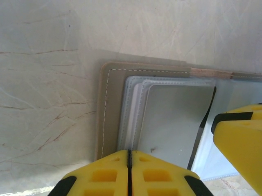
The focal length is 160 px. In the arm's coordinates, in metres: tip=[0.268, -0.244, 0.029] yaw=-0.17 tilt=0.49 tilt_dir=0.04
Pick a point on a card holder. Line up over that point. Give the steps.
Card holder: at (102, 110)
Going straight down, the gripper lands at: (120, 147)
Offset right in the picture ~ -0.010 m
Offset up in the picture ~ 0.029 m
Picture right, in the arm's axes = (cos(yaw), sin(yaw)) = (cos(-0.17), sin(-0.17)) = (0.986, -0.169)
Picture up, in the arm's axes = (-sin(yaw), cos(yaw)) = (0.169, 0.986)
Move = offset right * picture right + offset up * picture up = -0.010 * (0.986, -0.169) + 0.029 * (0.169, 0.986) = (-0.005, 0.030) m
Target = tip + move = (0.268, -0.244) + (-0.005, 0.030) = (0.263, -0.214) m
Distance to move = sqrt((-0.005)**2 + 0.030**2) = 0.030 m
Lined up before moving (within 0.02 m)? 0.030 >= 0.02, so no
